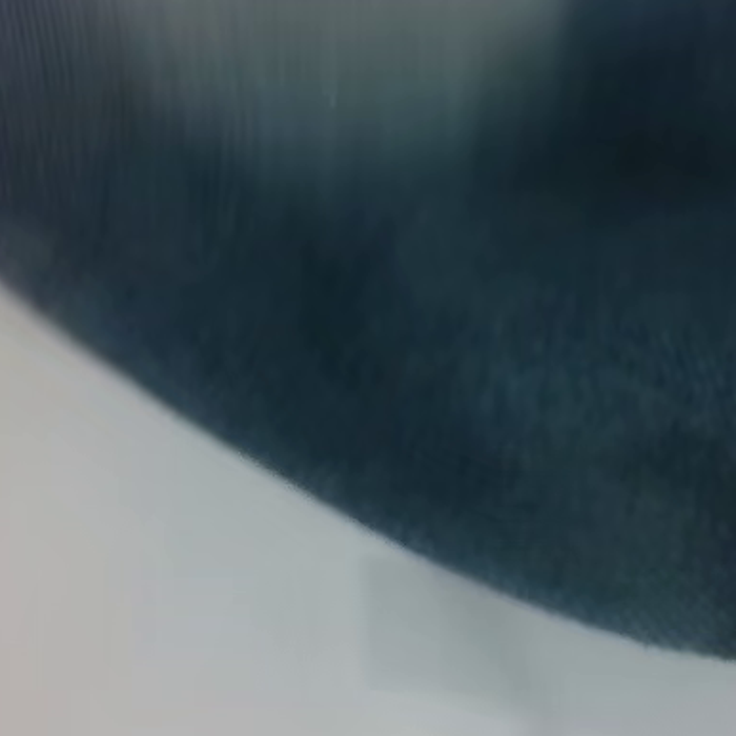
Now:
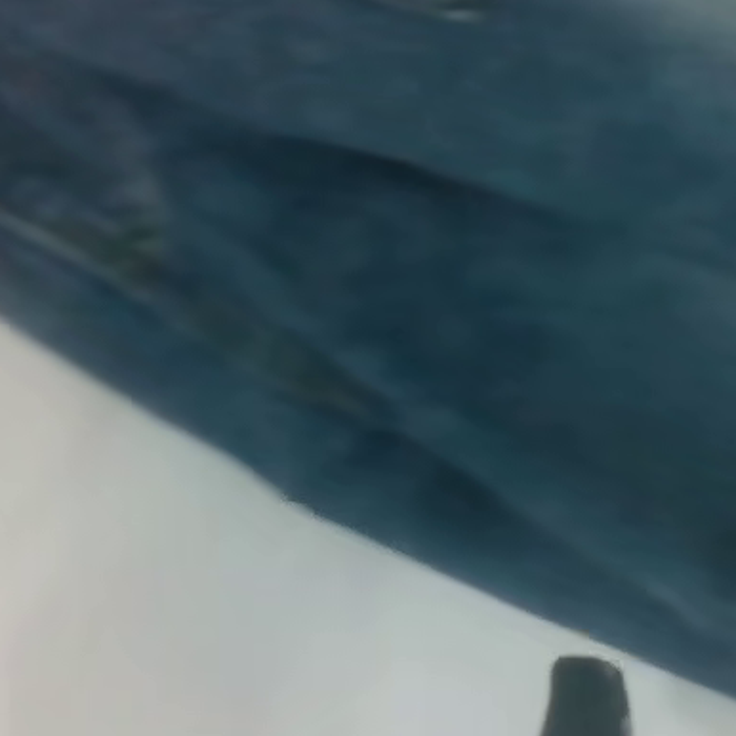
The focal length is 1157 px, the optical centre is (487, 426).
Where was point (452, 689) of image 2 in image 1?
out of view
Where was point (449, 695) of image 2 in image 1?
out of view
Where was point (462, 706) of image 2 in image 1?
out of view
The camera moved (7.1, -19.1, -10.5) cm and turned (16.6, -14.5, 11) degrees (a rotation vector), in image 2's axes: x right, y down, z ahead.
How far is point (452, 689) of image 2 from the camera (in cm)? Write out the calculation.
Same point in image 1: out of view, so can't triangulate
Depth by eye ≈ 28.4 cm
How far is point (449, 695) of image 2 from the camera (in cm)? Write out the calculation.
Same point in image 1: out of view, so can't triangulate
Depth by eye ≈ 28.4 cm
